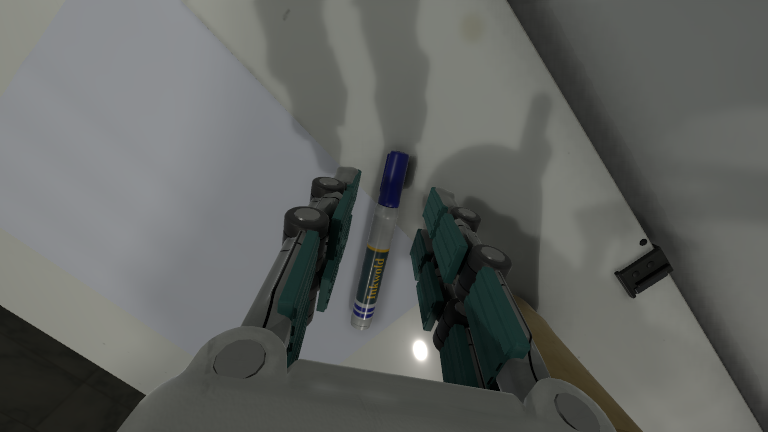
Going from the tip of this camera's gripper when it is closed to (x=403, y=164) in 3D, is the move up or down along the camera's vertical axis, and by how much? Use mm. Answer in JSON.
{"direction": "up", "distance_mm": 42}

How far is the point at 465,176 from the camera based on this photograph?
199 millimetres

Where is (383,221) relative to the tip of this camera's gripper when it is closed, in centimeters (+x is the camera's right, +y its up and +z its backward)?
(-0.2, 0.4, -4.1)

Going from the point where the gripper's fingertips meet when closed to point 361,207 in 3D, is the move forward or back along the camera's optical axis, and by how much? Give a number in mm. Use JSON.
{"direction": "forward", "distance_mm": 55}

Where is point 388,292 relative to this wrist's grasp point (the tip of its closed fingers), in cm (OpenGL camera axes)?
(0.2, -5.5, -7.9)

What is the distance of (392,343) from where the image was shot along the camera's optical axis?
24.4 cm

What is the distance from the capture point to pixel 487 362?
7.6 cm

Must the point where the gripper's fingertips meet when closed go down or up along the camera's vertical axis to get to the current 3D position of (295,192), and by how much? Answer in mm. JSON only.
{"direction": "up", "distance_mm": 25}

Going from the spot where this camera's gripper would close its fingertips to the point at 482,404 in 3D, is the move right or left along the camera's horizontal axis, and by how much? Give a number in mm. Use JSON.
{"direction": "right", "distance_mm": 17}

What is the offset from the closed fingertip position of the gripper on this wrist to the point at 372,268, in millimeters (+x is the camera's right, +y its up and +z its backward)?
(-10, -30, -52)

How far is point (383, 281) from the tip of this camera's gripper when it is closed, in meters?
0.088

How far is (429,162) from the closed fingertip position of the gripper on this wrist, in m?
0.072

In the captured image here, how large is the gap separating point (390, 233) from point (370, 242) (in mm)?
16

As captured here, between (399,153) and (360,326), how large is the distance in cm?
13.5

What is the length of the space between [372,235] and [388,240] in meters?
0.012

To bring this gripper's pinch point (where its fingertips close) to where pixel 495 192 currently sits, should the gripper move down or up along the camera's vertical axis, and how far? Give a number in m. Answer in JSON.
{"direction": "up", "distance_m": 0.025}

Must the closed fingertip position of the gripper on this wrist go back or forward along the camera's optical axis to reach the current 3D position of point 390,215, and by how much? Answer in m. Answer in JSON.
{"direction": "forward", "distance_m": 0.040}

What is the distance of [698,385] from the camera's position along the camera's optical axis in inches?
10.77

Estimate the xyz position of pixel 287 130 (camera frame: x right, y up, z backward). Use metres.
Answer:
(-0.064, 0.057, -0.185)

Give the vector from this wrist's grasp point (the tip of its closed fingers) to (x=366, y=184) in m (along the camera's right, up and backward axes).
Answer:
(-0.014, 0.031, -0.050)
